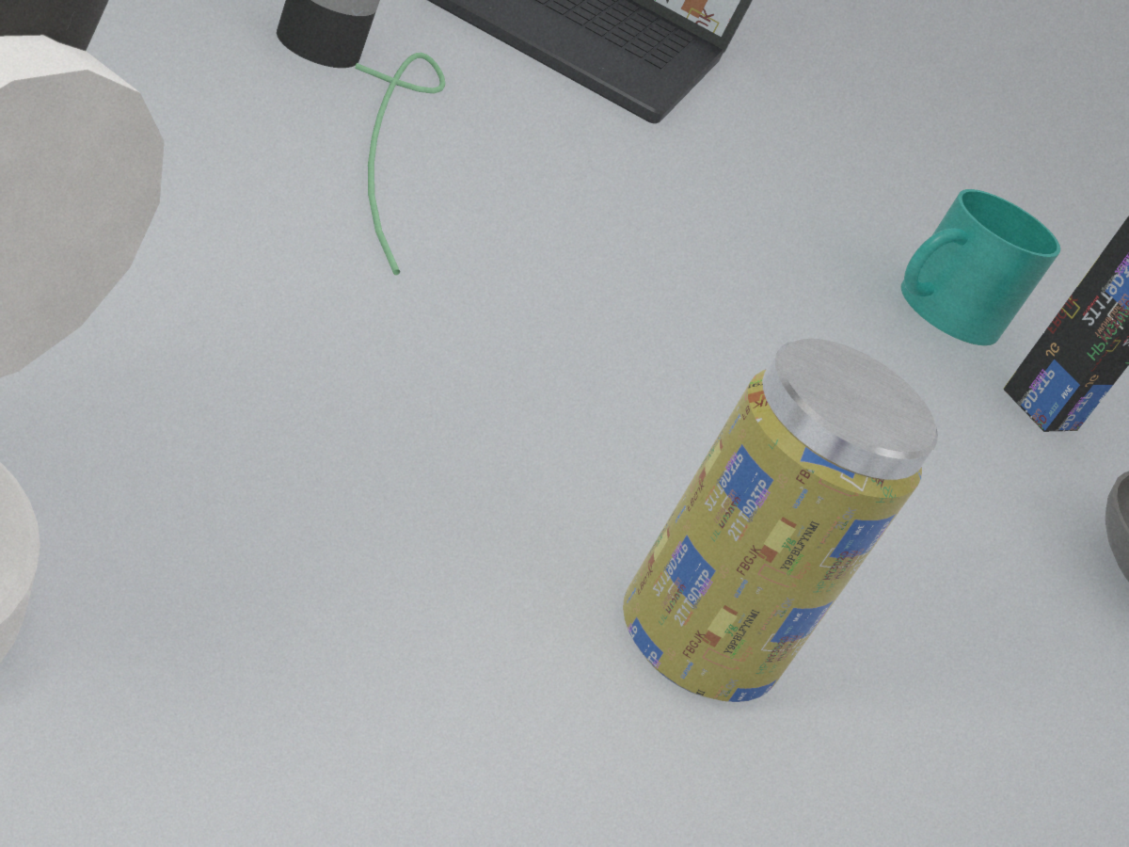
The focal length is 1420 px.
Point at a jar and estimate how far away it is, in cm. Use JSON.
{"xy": [778, 519], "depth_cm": 57.1}
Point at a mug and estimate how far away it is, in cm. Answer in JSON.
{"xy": [978, 267], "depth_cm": 100.5}
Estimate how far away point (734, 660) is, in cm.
61.3
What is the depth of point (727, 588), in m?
0.59
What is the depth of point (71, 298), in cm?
41.7
